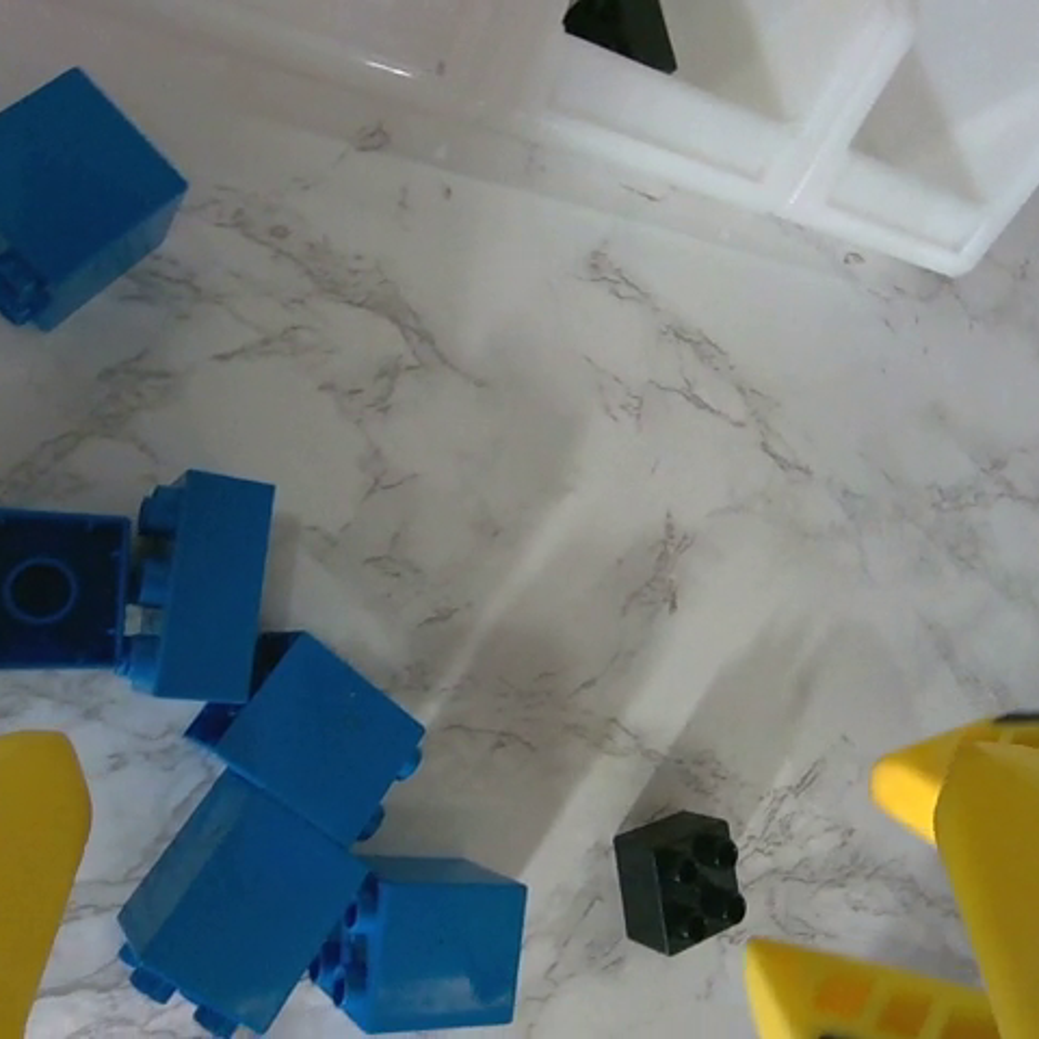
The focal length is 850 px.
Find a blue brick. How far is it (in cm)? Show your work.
Pixel: (35, 600)
Edges: (31, 668), (40, 511)
Span in pixels = √((40 − 31)² + (668 − 511)²) = 157 px
Real span ≈ 3.1 cm
Depth = focal length × real span / span in pixels = 850 × 3.1 / 157 = 16.8 cm
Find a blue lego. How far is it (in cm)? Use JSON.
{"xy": [50, 195], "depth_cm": 17.0}
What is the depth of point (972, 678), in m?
0.374
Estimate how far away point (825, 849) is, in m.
0.310
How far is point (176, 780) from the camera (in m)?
0.197
